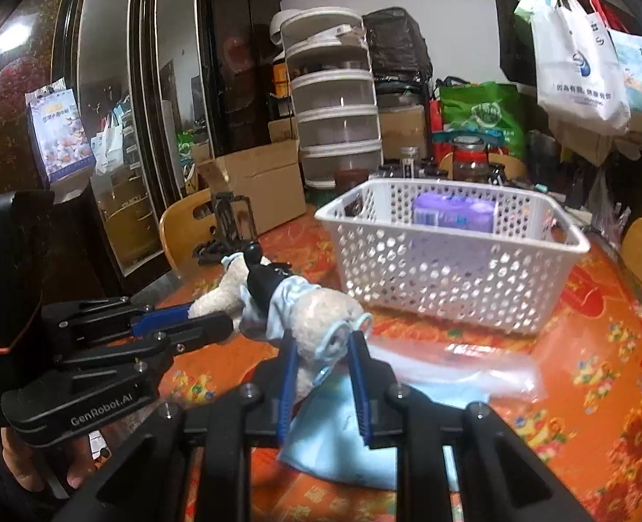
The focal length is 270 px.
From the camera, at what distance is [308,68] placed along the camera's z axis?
2.118 ft

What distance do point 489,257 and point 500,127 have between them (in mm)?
1087

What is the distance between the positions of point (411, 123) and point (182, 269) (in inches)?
39.20

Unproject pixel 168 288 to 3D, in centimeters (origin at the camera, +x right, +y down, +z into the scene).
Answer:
(-29.7, 5.2, 46.3)

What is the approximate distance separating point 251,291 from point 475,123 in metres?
1.223

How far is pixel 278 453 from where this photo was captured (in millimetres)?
181

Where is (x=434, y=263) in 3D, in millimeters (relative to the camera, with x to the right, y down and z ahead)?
(112, 2, 249)

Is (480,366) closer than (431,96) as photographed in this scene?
Yes

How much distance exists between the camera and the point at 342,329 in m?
0.116

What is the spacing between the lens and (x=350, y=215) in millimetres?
375

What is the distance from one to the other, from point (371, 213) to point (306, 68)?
54.7 centimetres

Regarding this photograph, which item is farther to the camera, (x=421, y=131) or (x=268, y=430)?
(x=421, y=131)

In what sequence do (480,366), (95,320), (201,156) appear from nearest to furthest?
(95,320) → (480,366) → (201,156)

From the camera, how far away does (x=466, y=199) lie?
33.8 centimetres

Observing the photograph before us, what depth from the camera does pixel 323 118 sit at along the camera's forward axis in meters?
0.645

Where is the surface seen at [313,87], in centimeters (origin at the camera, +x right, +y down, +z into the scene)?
(-2.1, -46.6, 61.6)

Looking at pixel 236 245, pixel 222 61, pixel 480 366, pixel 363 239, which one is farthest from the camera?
pixel 222 61

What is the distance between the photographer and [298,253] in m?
0.513

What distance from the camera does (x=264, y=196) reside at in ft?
1.993

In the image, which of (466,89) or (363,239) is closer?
(363,239)

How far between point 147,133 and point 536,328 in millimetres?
1109

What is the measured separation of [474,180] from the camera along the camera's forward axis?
0.582m

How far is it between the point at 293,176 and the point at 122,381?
64.1 cm
